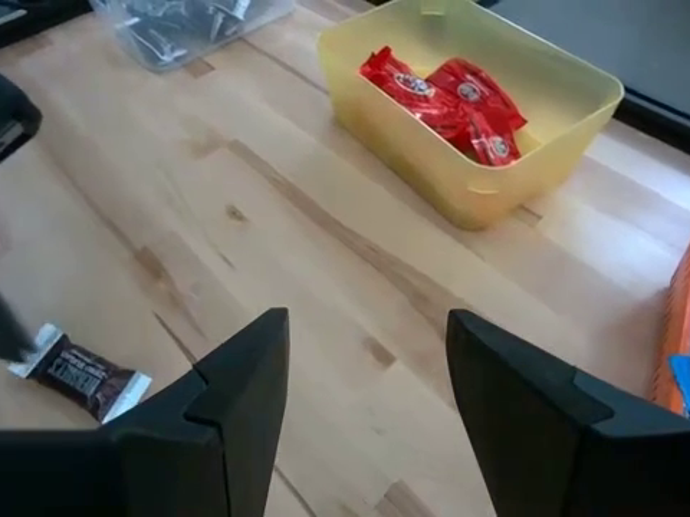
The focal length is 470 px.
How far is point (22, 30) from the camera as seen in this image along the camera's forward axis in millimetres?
479

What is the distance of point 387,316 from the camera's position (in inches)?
11.04

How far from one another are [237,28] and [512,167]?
33.4cm

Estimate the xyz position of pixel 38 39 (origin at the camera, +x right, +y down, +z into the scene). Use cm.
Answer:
(-32.5, -23.2, 48.3)

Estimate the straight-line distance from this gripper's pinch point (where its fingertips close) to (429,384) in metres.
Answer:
0.159

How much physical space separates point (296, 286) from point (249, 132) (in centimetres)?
15.6

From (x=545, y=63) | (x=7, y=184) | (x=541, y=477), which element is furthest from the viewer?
(x=7, y=184)

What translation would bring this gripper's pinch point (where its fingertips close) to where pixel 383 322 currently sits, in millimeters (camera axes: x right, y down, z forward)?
(14, 20, 169)

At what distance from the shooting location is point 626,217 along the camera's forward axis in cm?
31.6

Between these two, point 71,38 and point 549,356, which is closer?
point 549,356

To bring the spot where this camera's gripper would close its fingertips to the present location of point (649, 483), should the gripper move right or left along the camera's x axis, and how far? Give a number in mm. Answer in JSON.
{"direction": "right", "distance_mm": 25}

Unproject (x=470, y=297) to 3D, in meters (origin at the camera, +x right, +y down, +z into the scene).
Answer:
(0.076, 0.024, 0.286)

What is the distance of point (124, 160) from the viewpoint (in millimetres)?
368

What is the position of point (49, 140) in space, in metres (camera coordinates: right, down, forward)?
(-0.250, -0.100, 0.387)

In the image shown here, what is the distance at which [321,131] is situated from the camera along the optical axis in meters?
0.379

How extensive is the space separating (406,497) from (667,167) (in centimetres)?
29.8

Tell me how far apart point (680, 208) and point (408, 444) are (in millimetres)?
248

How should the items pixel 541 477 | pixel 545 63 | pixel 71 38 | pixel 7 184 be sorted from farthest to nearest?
pixel 71 38 > pixel 7 184 > pixel 545 63 > pixel 541 477

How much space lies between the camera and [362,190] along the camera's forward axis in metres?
0.340

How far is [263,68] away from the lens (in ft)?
1.421

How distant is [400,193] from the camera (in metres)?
0.337

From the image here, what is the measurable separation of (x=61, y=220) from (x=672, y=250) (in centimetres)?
41.7

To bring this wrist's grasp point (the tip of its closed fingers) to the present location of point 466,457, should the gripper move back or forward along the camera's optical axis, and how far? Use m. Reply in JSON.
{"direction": "forward", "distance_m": 0.124}

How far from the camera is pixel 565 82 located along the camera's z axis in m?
0.326

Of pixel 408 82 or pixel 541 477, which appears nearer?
pixel 541 477

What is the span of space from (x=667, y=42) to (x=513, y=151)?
2.108m

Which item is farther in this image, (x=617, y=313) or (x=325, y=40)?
(x=325, y=40)
